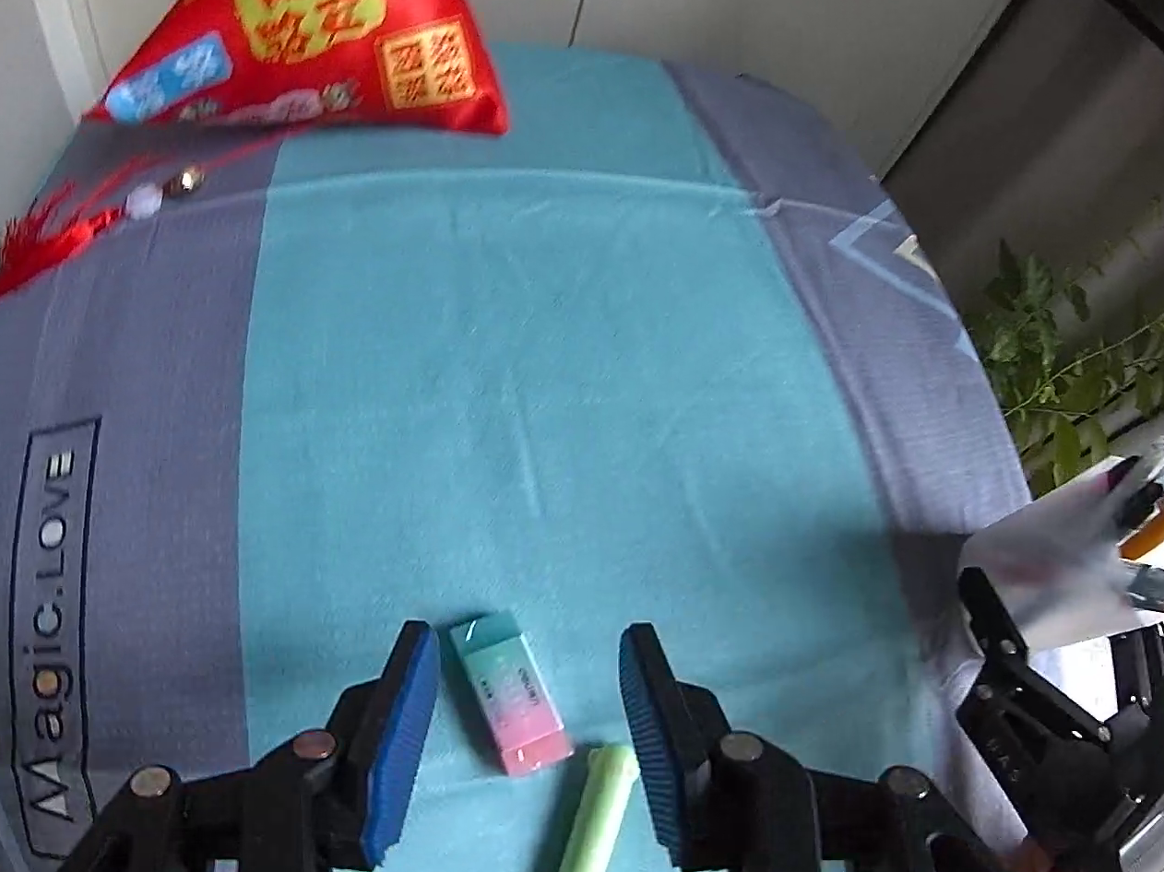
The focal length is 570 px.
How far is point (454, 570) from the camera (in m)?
0.174
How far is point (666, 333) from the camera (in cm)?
22.3
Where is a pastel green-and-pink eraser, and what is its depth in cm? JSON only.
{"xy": [509, 694], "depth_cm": 15.3}
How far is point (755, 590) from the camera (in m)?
0.189
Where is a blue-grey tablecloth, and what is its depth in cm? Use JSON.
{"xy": [537, 337], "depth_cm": 21.1}
